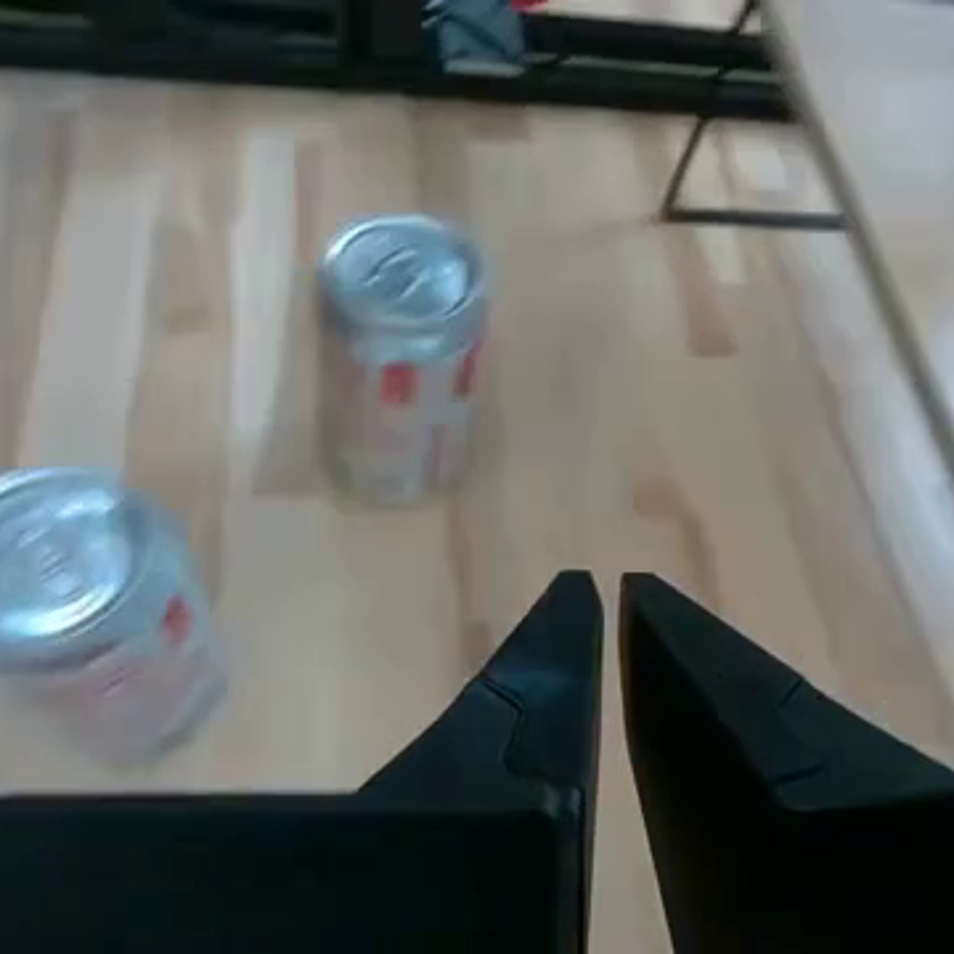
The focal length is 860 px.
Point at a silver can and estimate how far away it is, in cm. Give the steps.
Position in the image: (398, 268)
Endpoints: (324, 362), (478, 356)
Span in the image = sqrt((478 - 324)**2 + (362 - 356)**2) = 154 px
True span ~ 5.5 cm
Distance = focal length * true span / span in the image = 860 * 5.5 / 154 = 30.7 cm
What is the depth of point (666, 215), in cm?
52.0
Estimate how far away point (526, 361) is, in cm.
44.5
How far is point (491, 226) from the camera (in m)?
0.491
